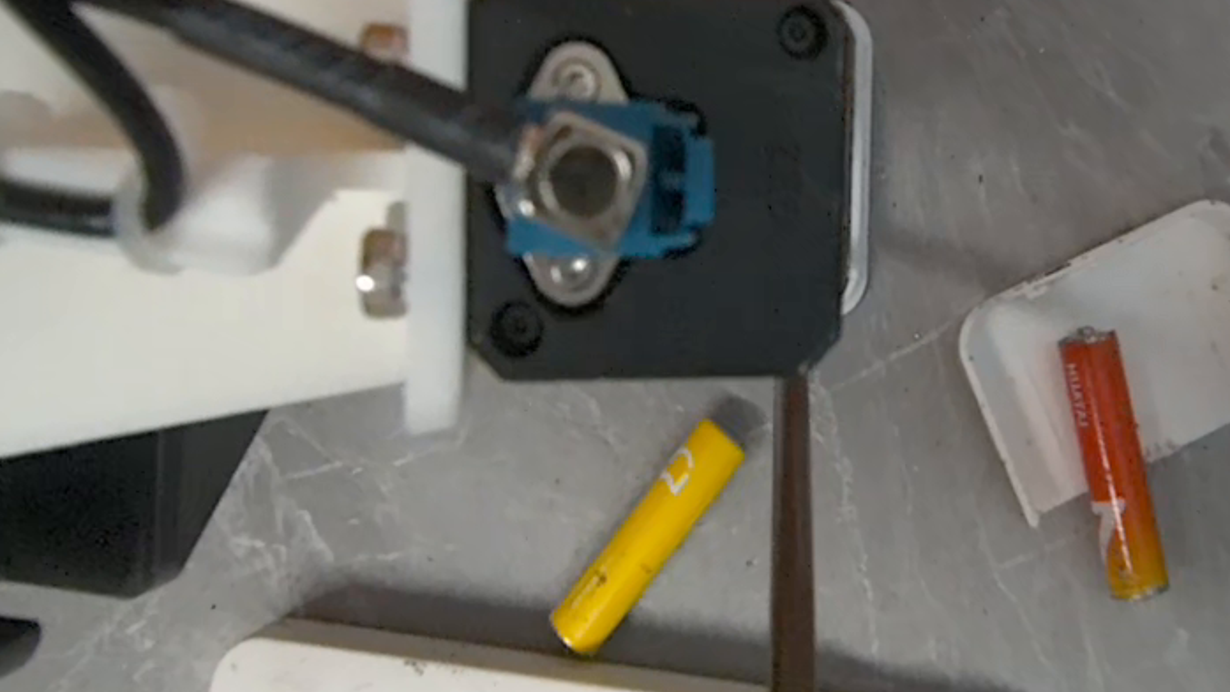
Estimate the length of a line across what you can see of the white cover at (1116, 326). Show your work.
Actual span ≈ 3.6 cm
Opposite edges: (1082, 254), (1174, 449)
Span in the image = √((1174 - 1082)² + (449 - 254)²) = 216 px
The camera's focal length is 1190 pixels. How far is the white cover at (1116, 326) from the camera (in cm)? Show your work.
Depth = focal length · actual span / span in the image = 1190 · 3.6 / 216 = 19.8 cm
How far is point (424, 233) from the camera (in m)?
0.092
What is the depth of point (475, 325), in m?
0.094
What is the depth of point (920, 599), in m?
0.212
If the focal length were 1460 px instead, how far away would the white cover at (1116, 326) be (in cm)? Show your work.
Depth = focal length · actual span / span in the image = 1460 · 3.6 / 216 = 24.3 cm
